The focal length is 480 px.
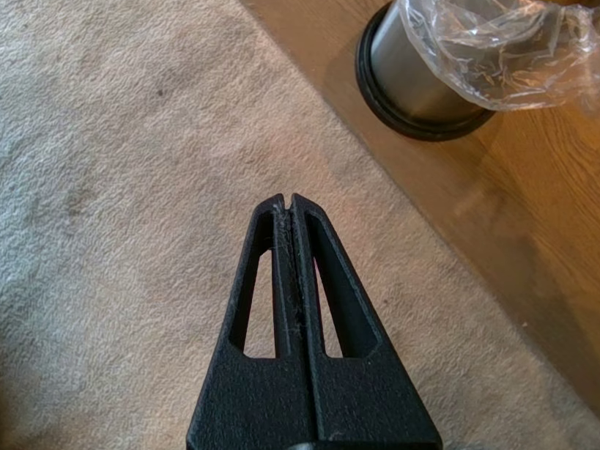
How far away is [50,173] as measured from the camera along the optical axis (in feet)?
2.145

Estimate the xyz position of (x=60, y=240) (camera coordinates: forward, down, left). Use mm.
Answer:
(642, 21, 336)

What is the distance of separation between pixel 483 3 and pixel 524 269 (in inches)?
16.58

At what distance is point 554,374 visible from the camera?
715 millimetres

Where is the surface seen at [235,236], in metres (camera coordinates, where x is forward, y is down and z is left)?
(0.676, 0.017, 0.092)

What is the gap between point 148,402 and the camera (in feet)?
2.061

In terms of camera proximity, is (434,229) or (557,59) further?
(434,229)

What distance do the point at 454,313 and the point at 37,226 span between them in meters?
0.604

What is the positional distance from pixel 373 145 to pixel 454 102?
12.3cm

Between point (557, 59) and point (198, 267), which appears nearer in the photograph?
point (557, 59)

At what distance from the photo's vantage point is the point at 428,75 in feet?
2.042

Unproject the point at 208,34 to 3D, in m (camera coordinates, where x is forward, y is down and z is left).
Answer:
(0.721, -0.287, 0.139)

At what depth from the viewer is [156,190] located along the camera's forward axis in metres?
0.672

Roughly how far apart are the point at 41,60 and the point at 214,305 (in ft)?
1.451

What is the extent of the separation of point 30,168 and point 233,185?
0.292m

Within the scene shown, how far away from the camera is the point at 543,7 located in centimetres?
42.9

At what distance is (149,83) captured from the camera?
695 mm

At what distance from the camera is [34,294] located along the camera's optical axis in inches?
24.66

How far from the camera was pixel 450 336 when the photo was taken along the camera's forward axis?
0.702 m

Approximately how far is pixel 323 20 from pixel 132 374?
1.949ft

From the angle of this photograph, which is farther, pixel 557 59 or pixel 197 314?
pixel 197 314
